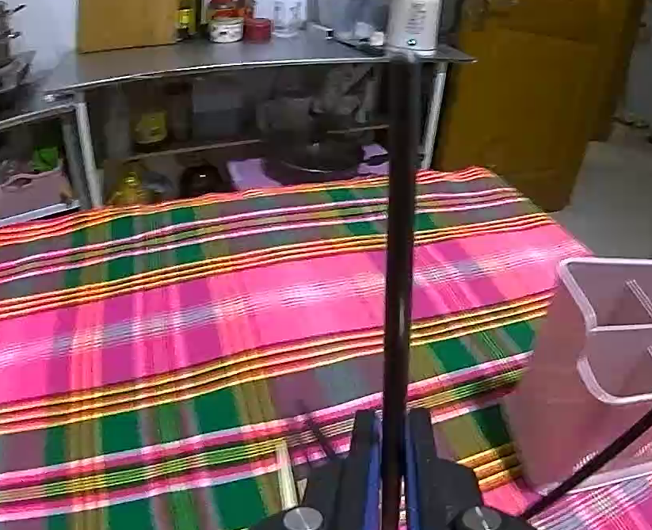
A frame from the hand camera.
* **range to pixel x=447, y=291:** 470mm
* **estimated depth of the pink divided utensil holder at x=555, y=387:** 281mm
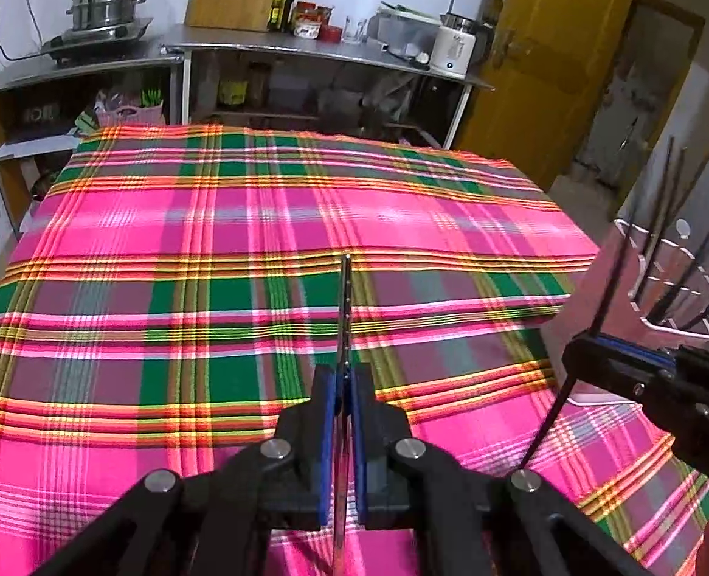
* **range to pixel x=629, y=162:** 2954mm
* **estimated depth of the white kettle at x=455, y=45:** 1082mm
